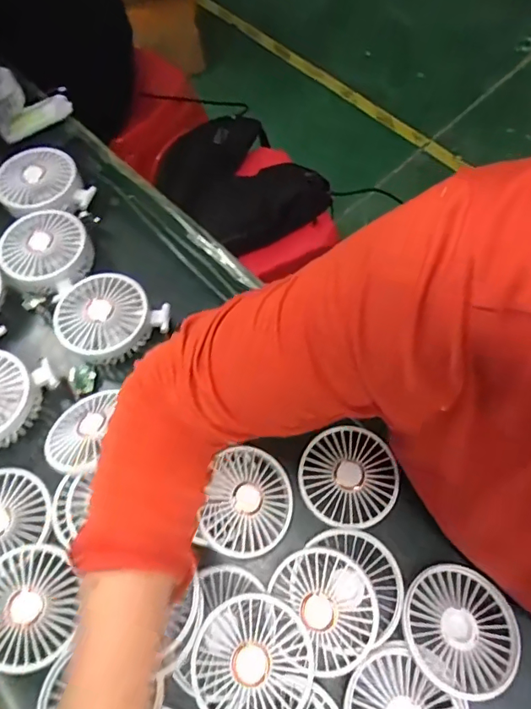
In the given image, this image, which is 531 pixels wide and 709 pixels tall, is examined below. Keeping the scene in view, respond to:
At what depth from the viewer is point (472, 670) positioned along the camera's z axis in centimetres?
35.4

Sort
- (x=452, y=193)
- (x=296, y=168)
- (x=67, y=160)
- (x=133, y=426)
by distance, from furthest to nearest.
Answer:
(x=296, y=168)
(x=67, y=160)
(x=133, y=426)
(x=452, y=193)

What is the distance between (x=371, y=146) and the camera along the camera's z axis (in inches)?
61.23

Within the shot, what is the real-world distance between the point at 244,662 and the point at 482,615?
7.66 inches

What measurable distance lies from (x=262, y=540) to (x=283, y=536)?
0.019 m

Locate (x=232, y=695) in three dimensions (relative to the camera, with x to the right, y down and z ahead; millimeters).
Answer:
(-23, 246, 346)

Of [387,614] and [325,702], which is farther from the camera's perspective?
[387,614]

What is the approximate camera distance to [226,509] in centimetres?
38.9

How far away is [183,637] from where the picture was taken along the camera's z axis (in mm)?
366

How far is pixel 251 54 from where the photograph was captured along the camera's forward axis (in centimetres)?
150.5

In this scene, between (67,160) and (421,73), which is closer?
(67,160)

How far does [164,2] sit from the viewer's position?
1340 mm

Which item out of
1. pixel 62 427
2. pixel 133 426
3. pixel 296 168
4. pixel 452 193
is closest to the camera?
pixel 452 193

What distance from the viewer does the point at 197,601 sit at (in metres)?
0.378

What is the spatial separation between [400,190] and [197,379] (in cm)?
127.7

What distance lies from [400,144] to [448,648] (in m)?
1.510

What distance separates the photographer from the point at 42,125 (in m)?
0.611

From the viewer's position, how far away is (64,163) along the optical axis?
54.0 cm

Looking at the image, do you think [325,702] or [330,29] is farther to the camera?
[330,29]

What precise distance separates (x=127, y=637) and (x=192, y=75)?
1675mm

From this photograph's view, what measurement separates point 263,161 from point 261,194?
6.1 cm

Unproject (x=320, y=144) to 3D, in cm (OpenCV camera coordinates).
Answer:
(19.0, -72.5, 160.9)

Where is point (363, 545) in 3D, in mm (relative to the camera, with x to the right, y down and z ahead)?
(83, 160, 395)
